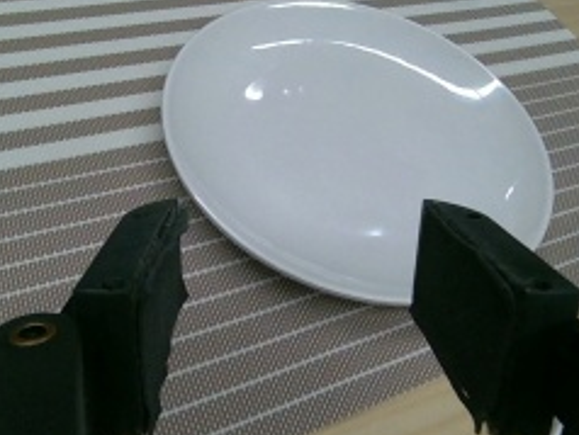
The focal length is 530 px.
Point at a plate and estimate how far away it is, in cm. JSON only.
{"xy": [339, 120], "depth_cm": 29.2}
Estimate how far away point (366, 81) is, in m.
0.311
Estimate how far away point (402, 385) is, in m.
0.214
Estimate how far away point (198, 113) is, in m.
0.268
